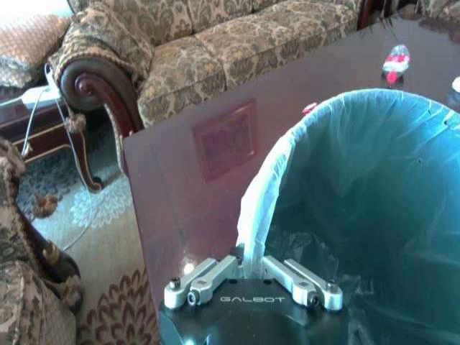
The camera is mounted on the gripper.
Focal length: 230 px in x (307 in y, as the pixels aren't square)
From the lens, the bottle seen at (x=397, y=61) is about 38 inches away.
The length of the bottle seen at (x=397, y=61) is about 5 inches.
